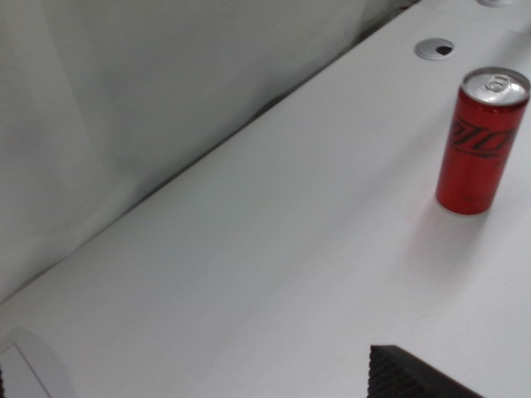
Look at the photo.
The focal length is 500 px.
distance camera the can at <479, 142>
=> It's about 424 millimeters away.
